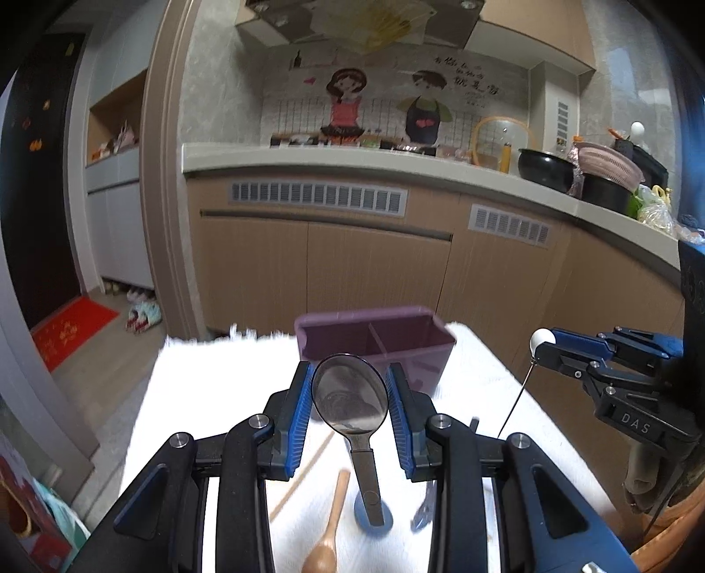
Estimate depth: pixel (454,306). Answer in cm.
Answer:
84.7 cm.
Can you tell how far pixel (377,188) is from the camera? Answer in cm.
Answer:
72.6 cm.
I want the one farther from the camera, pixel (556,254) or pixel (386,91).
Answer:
Pixel (386,91).
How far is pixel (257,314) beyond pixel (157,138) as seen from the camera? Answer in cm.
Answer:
40.4 cm.
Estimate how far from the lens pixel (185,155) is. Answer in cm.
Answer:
74.6 cm.
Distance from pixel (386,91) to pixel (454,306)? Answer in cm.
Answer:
104.8 cm.
